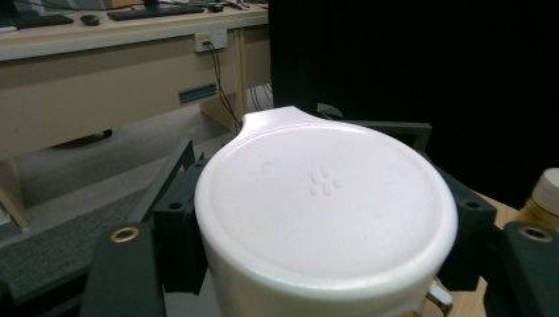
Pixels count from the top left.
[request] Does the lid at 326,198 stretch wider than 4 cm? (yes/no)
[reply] Yes
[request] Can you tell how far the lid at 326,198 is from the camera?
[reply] 0.073 m, roughly.
